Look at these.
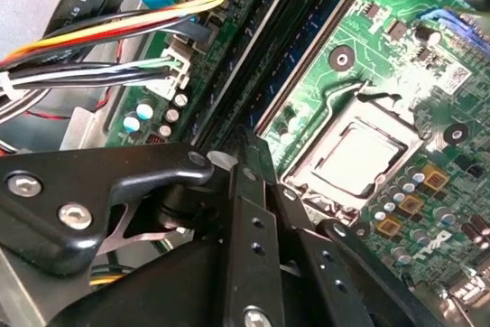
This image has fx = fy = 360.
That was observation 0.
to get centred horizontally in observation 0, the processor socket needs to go left.
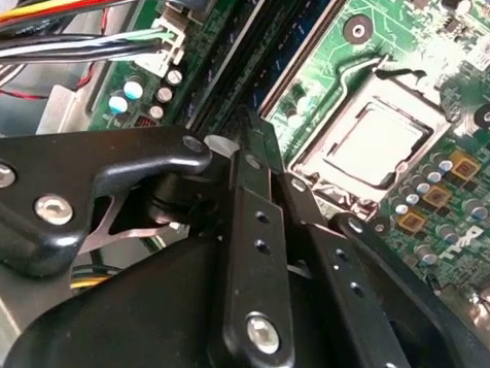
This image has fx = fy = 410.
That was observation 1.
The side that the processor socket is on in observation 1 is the right.
